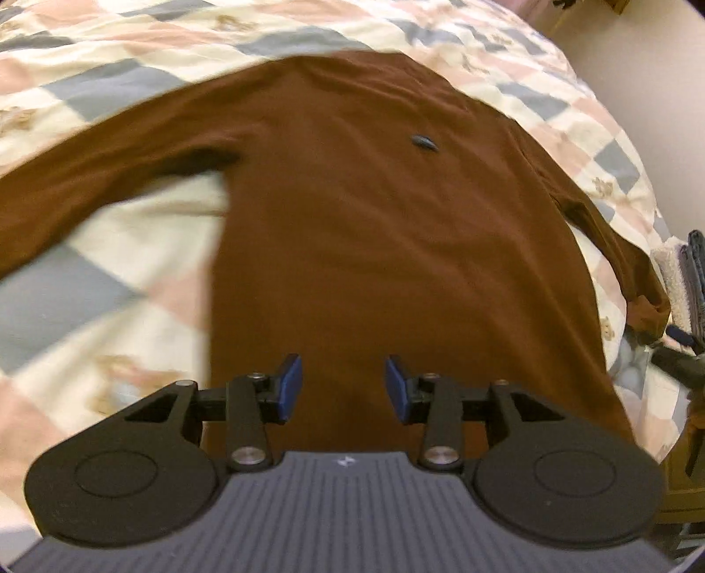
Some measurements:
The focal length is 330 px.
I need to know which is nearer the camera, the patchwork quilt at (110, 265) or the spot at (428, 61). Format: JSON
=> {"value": "patchwork quilt at (110, 265)"}
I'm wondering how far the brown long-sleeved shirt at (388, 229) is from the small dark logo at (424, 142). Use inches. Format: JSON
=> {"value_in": 5.5}
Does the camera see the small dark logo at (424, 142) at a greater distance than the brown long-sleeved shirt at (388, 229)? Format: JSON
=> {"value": true}
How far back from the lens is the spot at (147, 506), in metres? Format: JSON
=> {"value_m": 0.039}
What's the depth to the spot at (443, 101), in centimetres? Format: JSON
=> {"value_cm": 40.5}
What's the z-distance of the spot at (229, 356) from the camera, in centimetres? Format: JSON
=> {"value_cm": 20.9}
